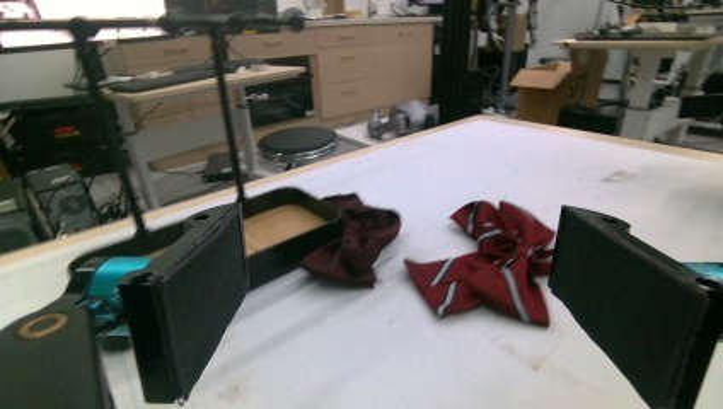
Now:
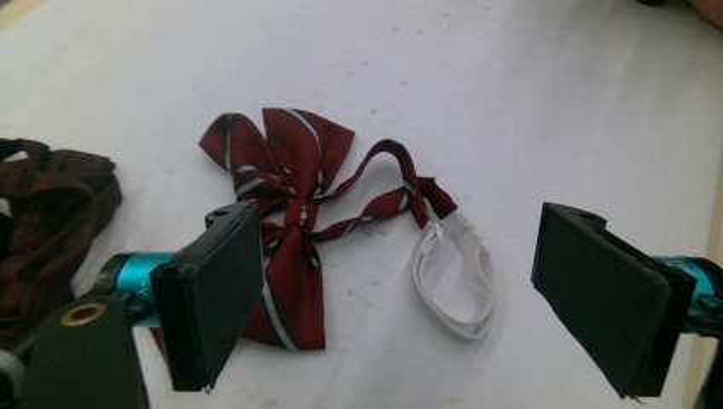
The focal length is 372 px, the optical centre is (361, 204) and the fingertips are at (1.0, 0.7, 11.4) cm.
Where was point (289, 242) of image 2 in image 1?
[520, 263]
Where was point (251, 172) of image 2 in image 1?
[491, 227]
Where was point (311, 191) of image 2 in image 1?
[532, 244]
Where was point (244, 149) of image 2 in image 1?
[487, 216]
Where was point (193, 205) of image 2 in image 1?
[442, 245]
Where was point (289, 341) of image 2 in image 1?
[524, 316]
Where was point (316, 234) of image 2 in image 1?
[535, 264]
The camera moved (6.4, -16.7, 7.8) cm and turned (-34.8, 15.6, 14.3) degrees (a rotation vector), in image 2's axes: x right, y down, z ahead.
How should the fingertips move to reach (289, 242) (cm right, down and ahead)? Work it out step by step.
Same point in image 1: (520, 263)
Lens distortion: small
Without the rotation = (520, 263) rotated by (34.8, -15.6, -14.3) degrees = (400, -2)
Shift in y = -2 - 242 = -244 px
Pixels from centre = -2 - 204 = -206 px
Depth = (focal length * move down - pixels from centre * move ahead) / shift = (372 * (-16.7) - (-206) * 7.8) / (-244) = (-6212.4 - (-1606.8)) / (-244) = -4605.6 / (-244) = 18.9 cm
Right of the camera = (x - centre x) * depth / focal length = (289 - 361) * 18.9 / 372 = -3.7 cm
Down from the camera = (y - centre y) * depth / focal length = (242 - 204) * 18.9 / 372 = 1.9 cm
Offset = (right, down, depth) - fingertips = (-3.7, 1.9, 18.9) - (1.0, 0.7, 11.4) = (-4.7, 1.2, 7.5) cm
Between the fingers? no
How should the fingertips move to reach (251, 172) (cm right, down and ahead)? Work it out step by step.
Same point in image 1: (491, 227)
Lens distortion: small
Without the rotation = (491, 227) rotated by (34.8, -15.6, -14.3) degrees = (367, -41)
Shift in y = -41 - 172 = -213 px
Pixels from centre = -41 - 204 = -245 px
Depth = (focal length * move down - pixels from centre * move ahead) / shift = (372 * (-16.7) - (-245) * 7.8) / (-213) = (-6212.4 - (-1911)) / (-213) = -4301.4 / (-213) = 20.2 cm
Right of the camera = (x - centre x) * depth / focal length = (251 - 361) * 20.2 / 372 = -6.0 cm
Down from the camera = (y - centre y) * depth / focal length = (172 - 204) * 20.2 / 372 = -1.7 cm
Offset = (right, down, depth) - fingertips = (-6.0, -1.7, 20.2) - (1.0, 0.7, 11.4) = (-7.0, -2.4, 8.8) cm
Between the fingers? no
